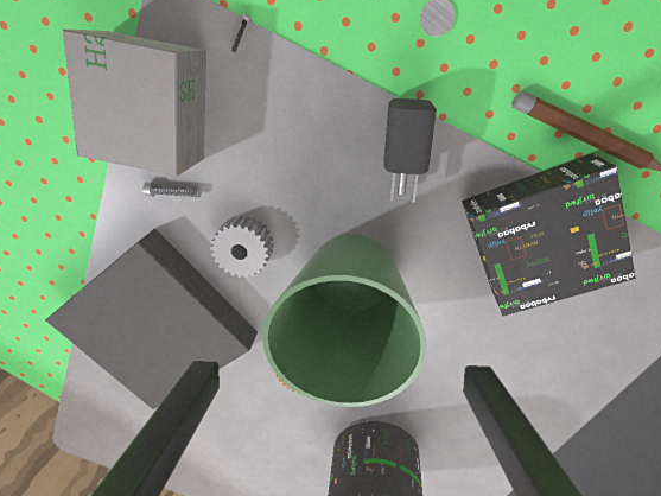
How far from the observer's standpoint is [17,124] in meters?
0.275

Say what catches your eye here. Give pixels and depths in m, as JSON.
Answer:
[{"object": "coin", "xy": [437, 17], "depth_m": 0.219}, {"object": "cup", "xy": [345, 326], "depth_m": 0.289}, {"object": "box", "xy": [552, 234], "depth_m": 0.234}, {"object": "charger", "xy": [408, 140], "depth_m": 0.217}, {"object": "gear", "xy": [235, 253], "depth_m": 0.283}, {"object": "bolt", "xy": [170, 190], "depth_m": 0.274}]

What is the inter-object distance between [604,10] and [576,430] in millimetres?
303

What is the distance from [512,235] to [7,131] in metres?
0.324

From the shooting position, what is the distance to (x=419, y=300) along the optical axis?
0.297m

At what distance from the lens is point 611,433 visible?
141.5cm

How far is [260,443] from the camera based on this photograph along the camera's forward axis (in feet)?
1.252

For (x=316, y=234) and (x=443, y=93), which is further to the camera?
(x=316, y=234)

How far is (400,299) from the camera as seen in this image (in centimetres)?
20.7

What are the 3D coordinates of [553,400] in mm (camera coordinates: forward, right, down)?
(323, 175, 120)

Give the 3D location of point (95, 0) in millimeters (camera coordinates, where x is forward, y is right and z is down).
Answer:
(237, -131, -138)

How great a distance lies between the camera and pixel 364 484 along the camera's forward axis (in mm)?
298

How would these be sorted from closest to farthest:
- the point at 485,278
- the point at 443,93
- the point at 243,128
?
1. the point at 443,93
2. the point at 243,128
3. the point at 485,278

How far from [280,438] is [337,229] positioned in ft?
0.698

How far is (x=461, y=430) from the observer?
0.347 meters

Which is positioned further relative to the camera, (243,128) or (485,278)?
(485,278)

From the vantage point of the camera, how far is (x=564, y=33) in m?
0.217

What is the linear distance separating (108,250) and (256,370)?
5.71 inches
